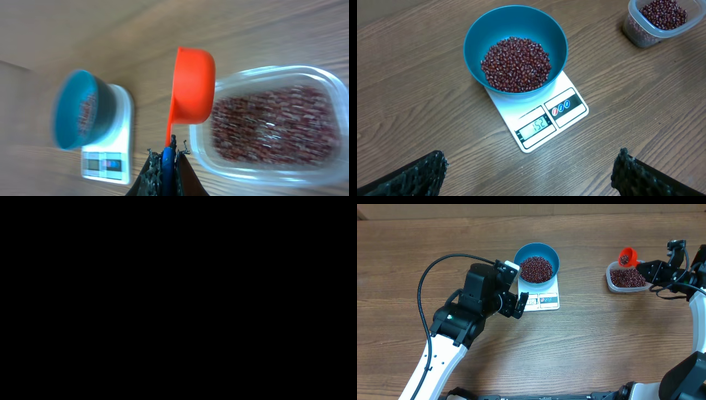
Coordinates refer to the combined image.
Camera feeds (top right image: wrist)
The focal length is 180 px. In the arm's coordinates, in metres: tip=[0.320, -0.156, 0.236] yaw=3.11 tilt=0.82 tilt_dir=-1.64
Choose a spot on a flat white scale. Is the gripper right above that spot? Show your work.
Flat white scale: at (544, 122)
Spot straight below the gripper: (525, 164)
Error right in the image ≈ 0.035 m
Error up in the image ≈ 0.073 m
Image right, in the arm's axes = (cos(yaw), sin(yaw)) = (cos(3.11), sin(3.11)) = (-1.000, 0.032)
Image up, in the arm's axes = (-sin(yaw), cos(yaw)) = (-0.032, -1.000)
Move = error right · image right + error up · image up = 0.035 · (-1.000, 0.032) + 0.073 · (-0.032, -1.000) = (-0.037, -0.072) m
New position = tip + move = (0.320, -0.156) + (-0.037, -0.072) = (0.283, -0.228) m
Distance to move = √((-0.037)² + (-0.072)²) = 0.081 m
Lined up (within 0.02 m)? 0.081 ≥ 0.02, so no
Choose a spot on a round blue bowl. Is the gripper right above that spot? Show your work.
Round blue bowl: at (478, 32)
Spot straight below the gripper: (525, 164)
Error right in the image ≈ -0.088 m
Error up in the image ≈ 0.212 m
Image right, in the arm's axes = (cos(yaw), sin(yaw)) = (cos(3.11), sin(3.11)) = (-1.000, 0.032)
Image up, in the arm's axes = (-sin(yaw), cos(yaw)) = (-0.032, -1.000)
Move = error right · image right + error up · image up = -0.088 · (-1.000, 0.032) + 0.212 · (-0.032, -1.000) = (0.081, -0.215) m
New position = tip + move = (0.320, -0.156) + (0.081, -0.215) = (0.401, -0.371) m
Distance to move = √(0.081² + (-0.215)²) = 0.230 m
Lined up (within 0.02 m)? 0.230 ≥ 0.02, so no
